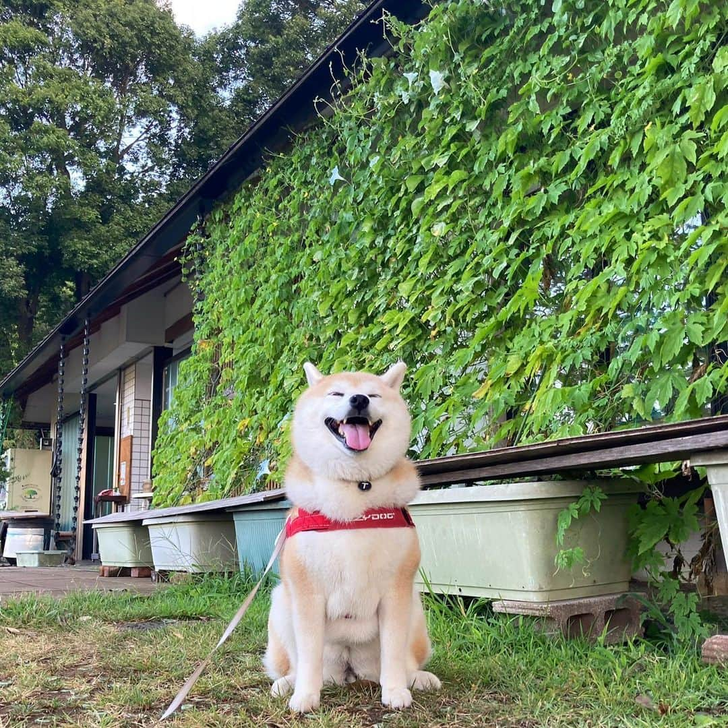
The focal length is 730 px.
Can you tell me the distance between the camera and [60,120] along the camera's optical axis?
17.9 meters

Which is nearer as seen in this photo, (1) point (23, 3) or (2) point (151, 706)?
(2) point (151, 706)

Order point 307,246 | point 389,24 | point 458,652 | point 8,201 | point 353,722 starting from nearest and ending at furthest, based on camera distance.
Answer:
point 353,722, point 458,652, point 389,24, point 307,246, point 8,201

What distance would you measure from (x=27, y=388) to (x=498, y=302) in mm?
13250

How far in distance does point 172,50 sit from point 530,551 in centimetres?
1998

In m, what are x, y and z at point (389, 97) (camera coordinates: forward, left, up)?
(4.43, -0.16, 1.62)

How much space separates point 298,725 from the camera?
1.87 m

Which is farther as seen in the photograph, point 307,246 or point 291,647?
point 307,246

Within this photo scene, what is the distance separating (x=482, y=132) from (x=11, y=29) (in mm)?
17503

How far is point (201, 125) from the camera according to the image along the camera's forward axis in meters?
19.3

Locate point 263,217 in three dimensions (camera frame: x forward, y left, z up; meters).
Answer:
(5.98, 0.82, 1.21)

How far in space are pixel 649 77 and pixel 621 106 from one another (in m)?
0.16

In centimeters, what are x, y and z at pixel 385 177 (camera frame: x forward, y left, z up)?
(434, -13, 111)

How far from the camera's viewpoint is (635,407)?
2.83 meters

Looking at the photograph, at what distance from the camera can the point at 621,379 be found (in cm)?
304

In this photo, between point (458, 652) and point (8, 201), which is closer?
point (458, 652)

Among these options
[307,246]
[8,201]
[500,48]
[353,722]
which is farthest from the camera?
[8,201]

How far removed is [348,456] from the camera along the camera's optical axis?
2.25 metres

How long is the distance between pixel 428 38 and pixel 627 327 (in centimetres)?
212

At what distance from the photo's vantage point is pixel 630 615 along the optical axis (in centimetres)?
274

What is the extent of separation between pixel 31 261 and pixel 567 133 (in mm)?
16499

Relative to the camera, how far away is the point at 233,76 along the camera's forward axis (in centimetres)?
1997

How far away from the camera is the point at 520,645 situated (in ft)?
8.41
